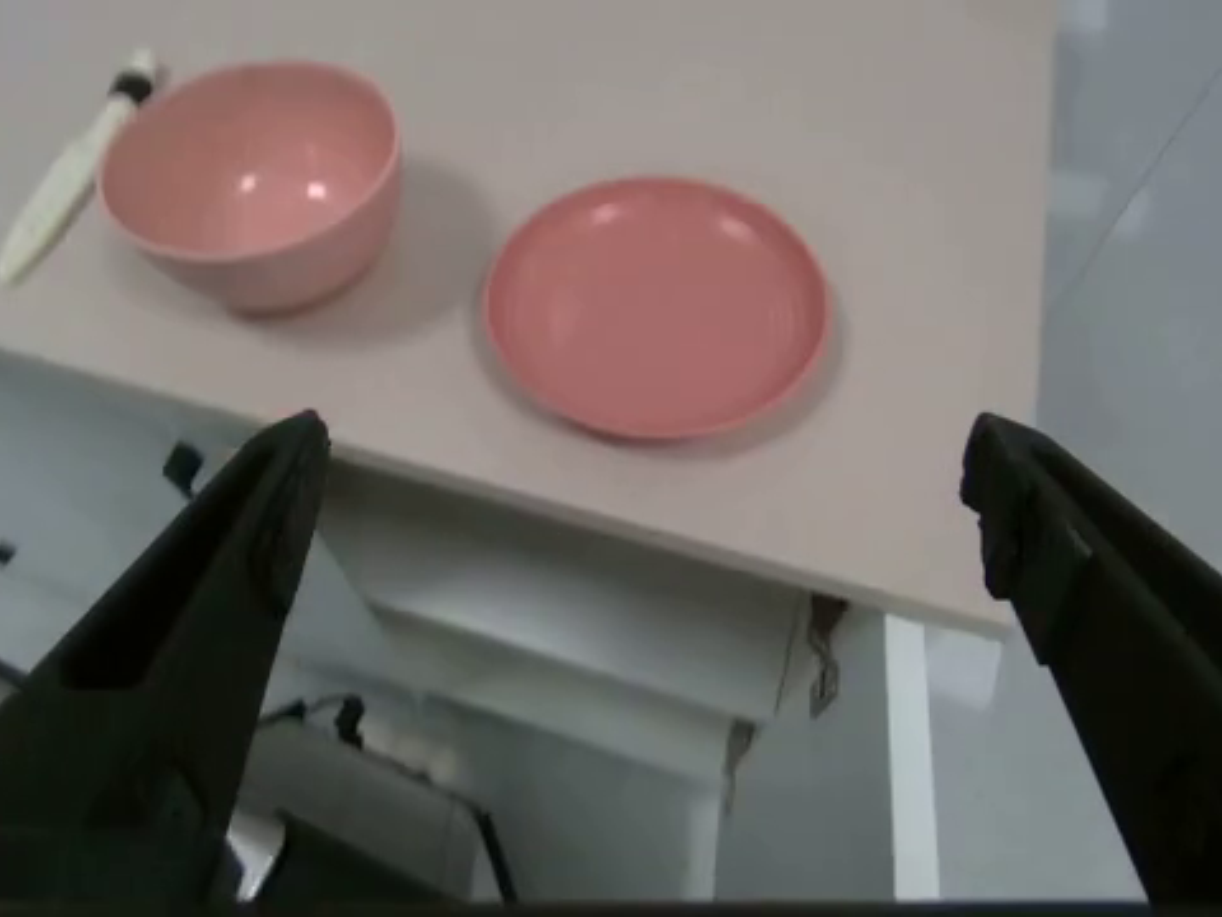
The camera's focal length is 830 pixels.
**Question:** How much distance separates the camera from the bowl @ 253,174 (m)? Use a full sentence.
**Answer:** Measured from the camera, the bowl @ 253,174 is 0.459 meters away.

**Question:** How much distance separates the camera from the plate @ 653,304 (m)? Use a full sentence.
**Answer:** Measured from the camera, the plate @ 653,304 is 0.437 meters away.

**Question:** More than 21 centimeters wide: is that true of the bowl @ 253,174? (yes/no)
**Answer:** No.

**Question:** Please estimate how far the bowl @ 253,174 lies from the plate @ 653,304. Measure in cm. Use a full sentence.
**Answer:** Between the bowl @ 253,174 and the plate @ 653,304, the distance is 23.5 centimeters.

